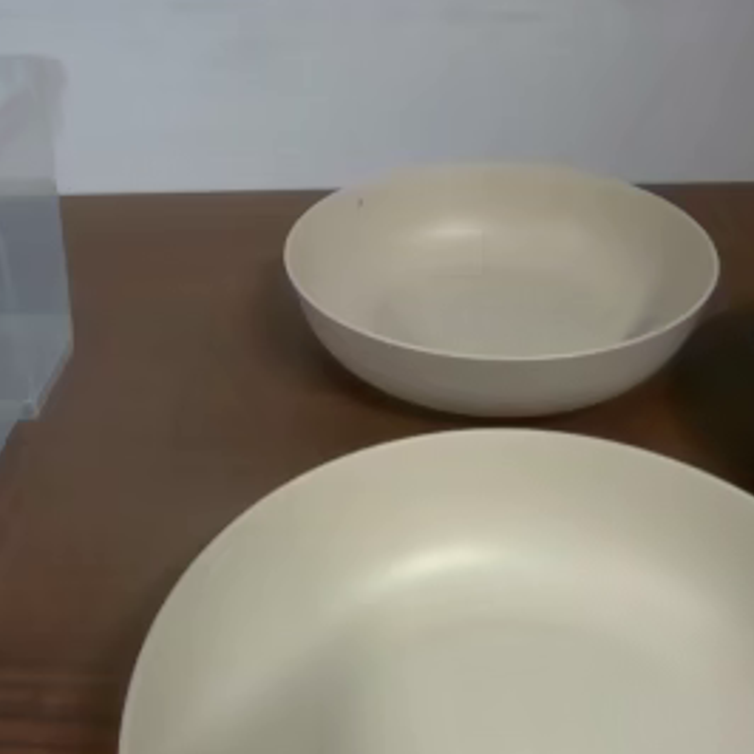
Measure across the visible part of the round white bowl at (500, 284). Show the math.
Physical size ≈ 18.6 cm
Edges: (299, 290), (712, 290)
Size in pixels = 712 − 299 = 413 px
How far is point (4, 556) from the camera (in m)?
0.34
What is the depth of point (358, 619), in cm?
29.4
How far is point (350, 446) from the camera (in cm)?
38.8
